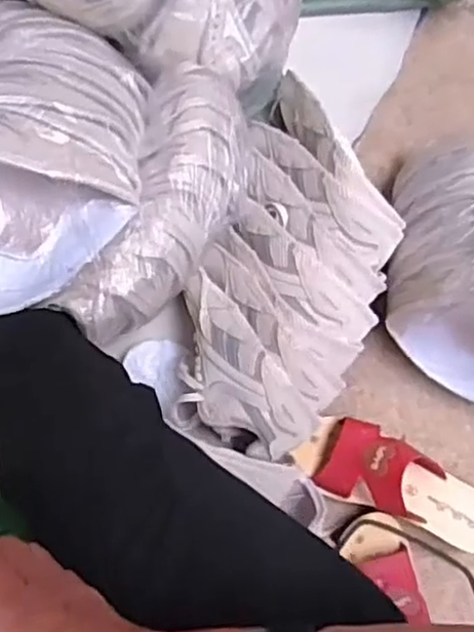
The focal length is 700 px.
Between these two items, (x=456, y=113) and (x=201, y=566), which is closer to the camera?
(x=201, y=566)

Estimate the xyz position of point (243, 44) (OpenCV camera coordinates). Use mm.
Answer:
(4, -296, 772)

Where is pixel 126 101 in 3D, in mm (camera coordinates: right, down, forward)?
(-113, -216, 694)

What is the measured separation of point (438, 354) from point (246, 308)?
8.87 inches

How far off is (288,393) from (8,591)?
1.327ft

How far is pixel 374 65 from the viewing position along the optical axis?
96.0cm

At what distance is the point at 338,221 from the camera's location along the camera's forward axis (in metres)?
0.708

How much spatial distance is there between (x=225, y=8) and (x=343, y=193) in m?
0.242

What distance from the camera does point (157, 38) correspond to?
0.775 metres

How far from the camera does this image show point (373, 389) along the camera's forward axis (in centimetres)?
83.3

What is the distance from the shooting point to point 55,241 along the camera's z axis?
623 mm

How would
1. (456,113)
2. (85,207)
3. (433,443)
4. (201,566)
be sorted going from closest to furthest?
(201,566) → (85,207) → (433,443) → (456,113)

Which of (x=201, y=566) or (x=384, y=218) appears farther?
(x=384, y=218)

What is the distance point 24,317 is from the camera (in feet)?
1.917

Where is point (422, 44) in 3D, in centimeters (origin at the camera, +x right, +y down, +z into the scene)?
(23.6, -35.5, 96.1)

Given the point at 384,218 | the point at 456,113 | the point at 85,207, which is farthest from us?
the point at 456,113

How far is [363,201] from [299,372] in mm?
180

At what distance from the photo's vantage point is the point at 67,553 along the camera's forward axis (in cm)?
42.6

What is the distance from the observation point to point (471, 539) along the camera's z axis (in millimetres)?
764

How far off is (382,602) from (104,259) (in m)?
0.362

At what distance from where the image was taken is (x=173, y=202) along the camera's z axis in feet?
2.171

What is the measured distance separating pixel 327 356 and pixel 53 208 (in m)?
0.299
